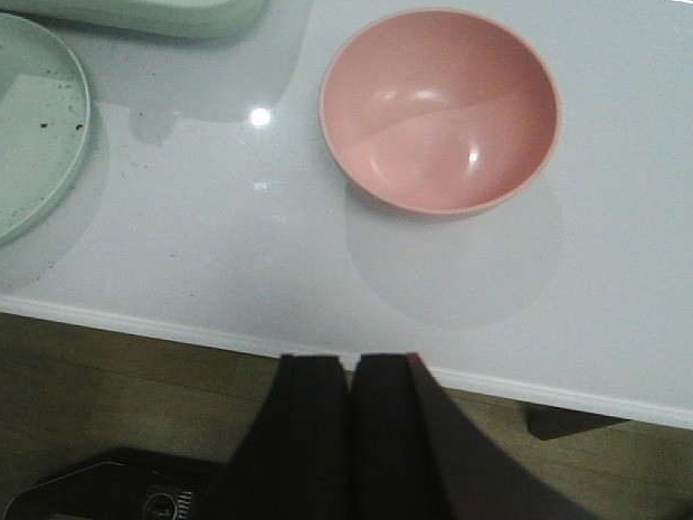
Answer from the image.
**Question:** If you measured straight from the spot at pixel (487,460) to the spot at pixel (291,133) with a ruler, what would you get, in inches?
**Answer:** Straight line: 12.7in.

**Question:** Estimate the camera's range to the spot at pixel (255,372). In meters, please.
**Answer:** Approximately 1.094m.

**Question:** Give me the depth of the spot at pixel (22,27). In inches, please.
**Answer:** About 14.7in.

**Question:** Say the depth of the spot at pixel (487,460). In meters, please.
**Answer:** That's 0.076m.

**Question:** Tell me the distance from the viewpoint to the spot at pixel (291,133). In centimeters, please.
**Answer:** It's 37.2cm away.

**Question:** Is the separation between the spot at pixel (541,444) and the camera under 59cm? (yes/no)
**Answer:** No

